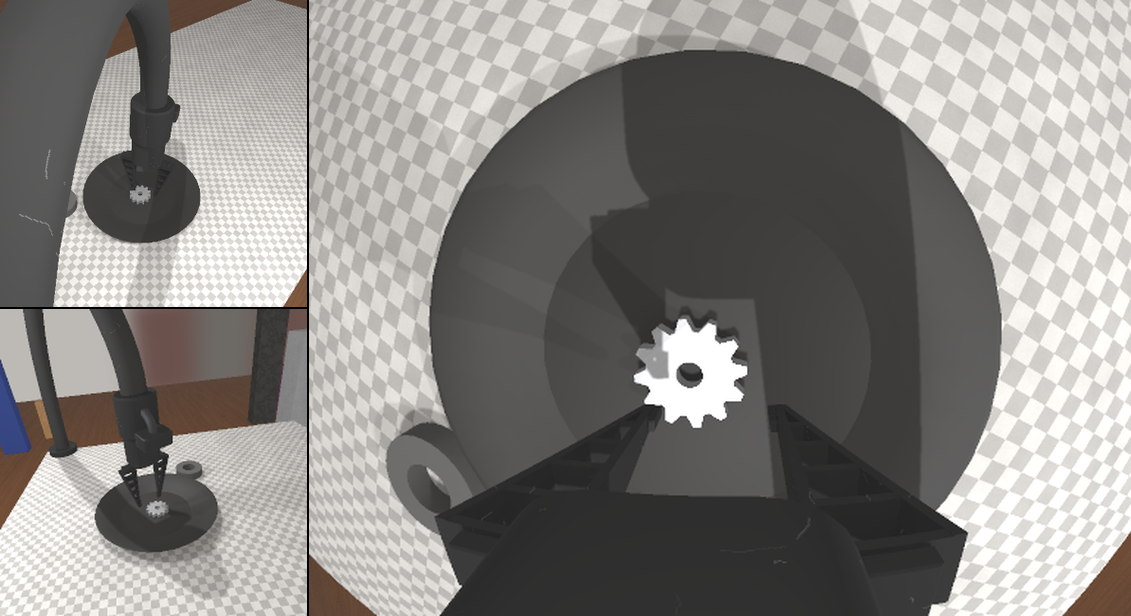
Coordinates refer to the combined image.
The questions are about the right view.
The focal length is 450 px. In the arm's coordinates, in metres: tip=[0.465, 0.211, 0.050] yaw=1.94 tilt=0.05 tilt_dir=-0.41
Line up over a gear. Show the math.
Gear: pixel (682, 389)
Going straight down, the gripper lands at: (717, 393)
Gap right in the image ≈ -0.015 m
Gap up in the image ≈ 0.003 m
Image right, in the arm's axes = (cos(yaw), sin(yaw)) = (cos(1.94), sin(1.94)) = (-0.361, 0.933)
Image up, in the arm's axes = (-sin(yaw), cos(yaw)) = (-0.933, -0.361)
Move = gap right × image right + gap up × image up = -0.015 × (-0.361, 0.933) + 0.003 × (-0.933, -0.361) = (0.003, -0.015) m
New position = tip + move = (0.465, 0.211) + (0.003, -0.015) = (0.468, 0.196) m
Length of the move = √(0.003² + (-0.015)²) = 0.015 m
Lined up already (within 0.02 m)? 0.015 < 0.02, so yes
